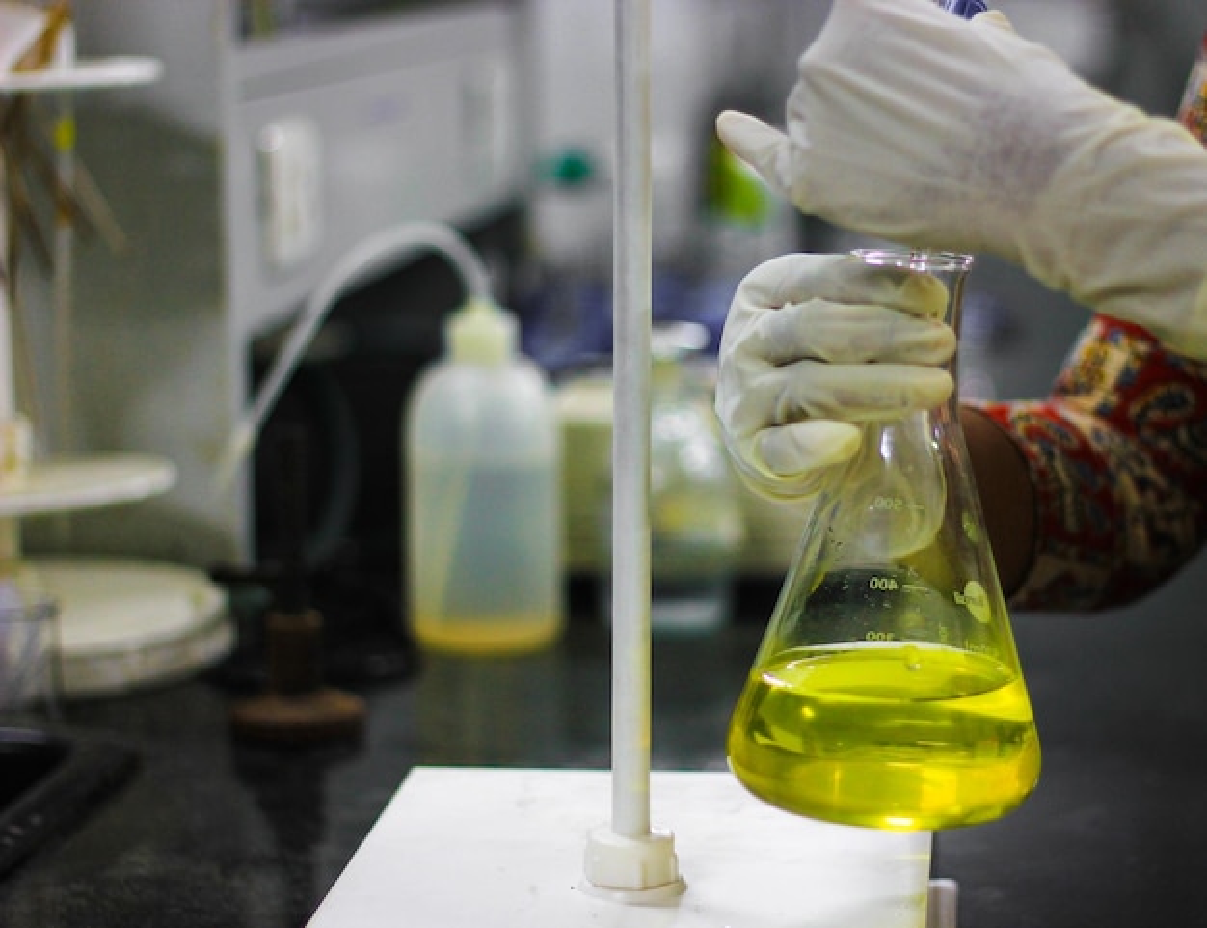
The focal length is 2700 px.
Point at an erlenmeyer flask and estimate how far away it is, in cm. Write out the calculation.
Location: (895, 639)
Opposite edges: (872, 824), (930, 257)
Span in the image = √((930 − 872)² + (824 − 257)²) = 570 px
Actual span ≈ 18.3 cm
Distance from the camera = focal length × actual span / span in the image = 2700 × 18.3 / 570 = 86.7 cm
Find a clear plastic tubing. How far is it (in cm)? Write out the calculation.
Location: (326, 298)
Opposite edges: (218, 462), (442, 224)
Span in the image = √((442 − 218)² + (462 − 224)²) = 327 px
Actual span ≈ 17.8 cm
Distance from the camera = focal length × actual span / span in the image = 2700 × 17.8 / 327 = 147.0 cm
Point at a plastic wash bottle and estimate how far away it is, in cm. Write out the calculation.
Location: (484, 492)
Opposite edges: (481, 300), (484, 651)
Span in the image = √((484 − 481)² + (651 − 300)²) = 351 px
Actual span ≈ 18.1 cm
Distance from the camera = focal length × actual span / span in the image = 2700 × 18.1 / 351 = 139.2 cm
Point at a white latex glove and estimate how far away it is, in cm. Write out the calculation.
Location: (824, 363)
Opposite edges: (731, 452), (922, 274)
Span in the image = √((922 − 731)² + (452 − 274)²) = 261 px
Actual span ≈ 8.1 cm
Distance from the camera = focal length × actual span / span in the image = 2700 × 8.1 / 261 = 83.8 cm
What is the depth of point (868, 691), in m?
0.844
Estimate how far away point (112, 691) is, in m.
1.281
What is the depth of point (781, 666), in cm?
87.3
